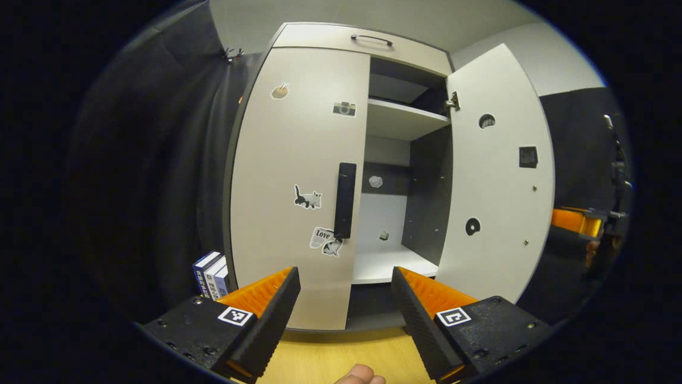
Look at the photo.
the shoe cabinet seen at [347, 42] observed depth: 34 cm
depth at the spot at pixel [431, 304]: 8 cm
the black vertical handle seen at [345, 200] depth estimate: 31 cm
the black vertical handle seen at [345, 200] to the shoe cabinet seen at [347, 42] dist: 43 cm
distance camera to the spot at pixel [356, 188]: 33 cm
